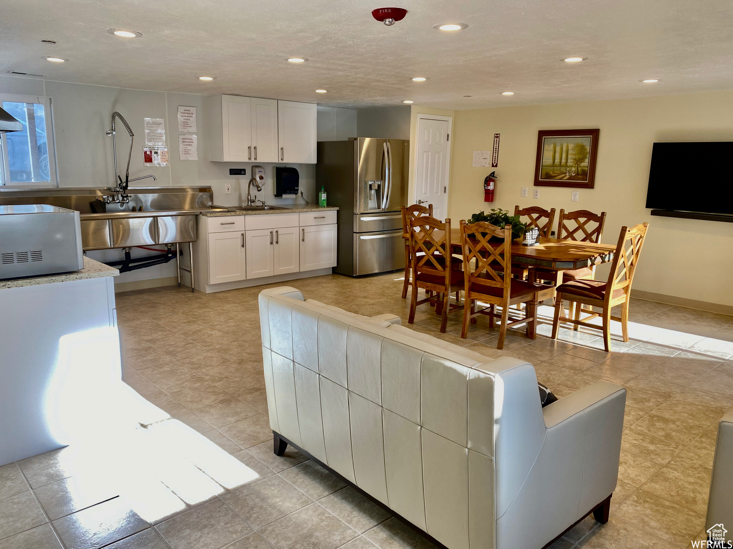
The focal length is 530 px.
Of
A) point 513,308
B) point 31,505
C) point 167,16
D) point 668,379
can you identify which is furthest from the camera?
point 513,308

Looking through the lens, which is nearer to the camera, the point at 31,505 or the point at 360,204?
the point at 31,505

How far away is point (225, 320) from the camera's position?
4.87 m

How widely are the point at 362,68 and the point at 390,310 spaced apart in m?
2.26

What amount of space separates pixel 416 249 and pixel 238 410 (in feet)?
7.44

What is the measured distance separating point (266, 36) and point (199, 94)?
310cm

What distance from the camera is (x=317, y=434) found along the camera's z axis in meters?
2.24

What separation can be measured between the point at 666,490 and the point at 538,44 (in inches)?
98.1

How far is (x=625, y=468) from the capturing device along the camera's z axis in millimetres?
2572

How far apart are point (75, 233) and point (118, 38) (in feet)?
4.40

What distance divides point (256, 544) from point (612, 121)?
5.65 meters

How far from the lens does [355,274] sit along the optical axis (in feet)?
22.0

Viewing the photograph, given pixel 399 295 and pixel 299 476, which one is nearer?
pixel 299 476

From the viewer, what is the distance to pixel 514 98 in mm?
5793

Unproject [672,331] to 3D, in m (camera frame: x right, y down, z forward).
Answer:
(2.72, 0.51, 4.74)

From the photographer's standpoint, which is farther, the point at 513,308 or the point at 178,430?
the point at 513,308

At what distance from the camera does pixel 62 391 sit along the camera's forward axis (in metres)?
2.66

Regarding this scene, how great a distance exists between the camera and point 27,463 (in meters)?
2.55

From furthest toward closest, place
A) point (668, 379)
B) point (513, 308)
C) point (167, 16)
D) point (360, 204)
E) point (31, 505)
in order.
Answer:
point (360, 204)
point (513, 308)
point (668, 379)
point (167, 16)
point (31, 505)

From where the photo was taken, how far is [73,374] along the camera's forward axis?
8.82 feet

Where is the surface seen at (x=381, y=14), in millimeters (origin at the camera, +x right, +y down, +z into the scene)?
(73, -1245, 2555)

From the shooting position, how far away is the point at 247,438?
2791mm

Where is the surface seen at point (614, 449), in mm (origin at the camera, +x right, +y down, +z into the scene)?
(950, 672, 2041)
